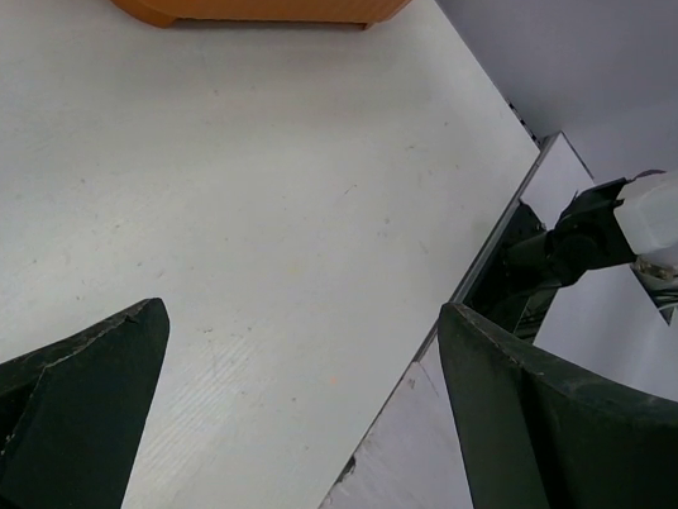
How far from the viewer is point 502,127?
2.241ft

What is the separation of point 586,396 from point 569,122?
2.492 ft

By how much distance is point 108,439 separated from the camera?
0.357ft

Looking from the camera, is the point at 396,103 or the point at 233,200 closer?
the point at 233,200

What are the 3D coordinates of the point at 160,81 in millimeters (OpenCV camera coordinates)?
(-143, -138, 391)

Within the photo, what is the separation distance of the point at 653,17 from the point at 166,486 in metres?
0.725

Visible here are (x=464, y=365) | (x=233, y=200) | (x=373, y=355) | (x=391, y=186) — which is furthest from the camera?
(x=391, y=186)

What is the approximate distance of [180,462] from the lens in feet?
1.056

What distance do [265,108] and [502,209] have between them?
1.091ft

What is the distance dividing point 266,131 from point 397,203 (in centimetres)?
15.7

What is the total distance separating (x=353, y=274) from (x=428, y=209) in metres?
0.137

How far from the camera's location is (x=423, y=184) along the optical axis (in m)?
0.549

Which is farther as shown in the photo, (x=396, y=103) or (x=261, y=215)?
(x=396, y=103)

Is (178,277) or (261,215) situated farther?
(261,215)

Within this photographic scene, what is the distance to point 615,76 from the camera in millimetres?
674

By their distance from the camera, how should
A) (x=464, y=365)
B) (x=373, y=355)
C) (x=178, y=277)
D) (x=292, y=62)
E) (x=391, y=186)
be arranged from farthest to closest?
1. (x=391, y=186)
2. (x=292, y=62)
3. (x=373, y=355)
4. (x=178, y=277)
5. (x=464, y=365)

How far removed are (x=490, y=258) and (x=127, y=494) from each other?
1.418 feet

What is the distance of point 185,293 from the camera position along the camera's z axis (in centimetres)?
35.6

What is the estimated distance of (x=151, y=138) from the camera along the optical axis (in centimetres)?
37.4

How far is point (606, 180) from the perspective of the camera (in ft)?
2.523

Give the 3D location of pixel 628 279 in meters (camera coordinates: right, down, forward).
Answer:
(0.444, 0.038, 0.776)

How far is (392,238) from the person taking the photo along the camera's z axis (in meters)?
0.497

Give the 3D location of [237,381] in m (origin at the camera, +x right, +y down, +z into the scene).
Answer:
(-0.075, 0.093, 0.361)
